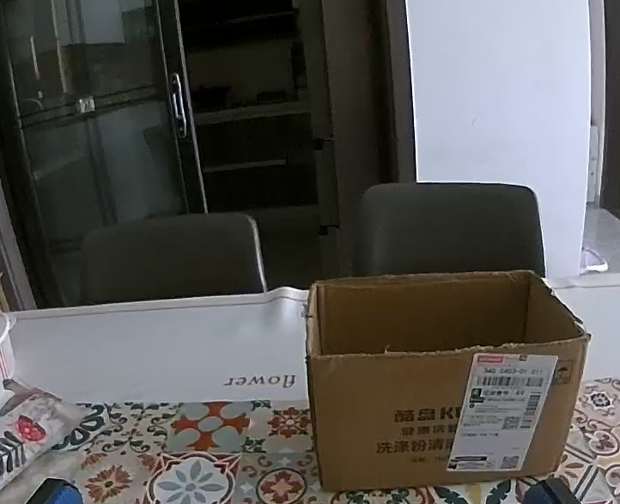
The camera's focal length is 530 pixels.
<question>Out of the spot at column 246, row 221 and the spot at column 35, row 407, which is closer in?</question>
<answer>The spot at column 35, row 407.</answer>
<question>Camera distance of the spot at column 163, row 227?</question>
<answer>953 mm.</answer>
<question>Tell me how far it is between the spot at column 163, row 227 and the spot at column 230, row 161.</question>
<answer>2712 mm.</answer>
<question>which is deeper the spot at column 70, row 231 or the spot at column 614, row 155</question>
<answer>The spot at column 614, row 155.</answer>
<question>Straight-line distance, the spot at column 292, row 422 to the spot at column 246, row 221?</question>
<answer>451 mm.</answer>
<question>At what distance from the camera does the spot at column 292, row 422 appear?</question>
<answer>563 mm.</answer>
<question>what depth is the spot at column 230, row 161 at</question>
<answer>3589 mm.</answer>
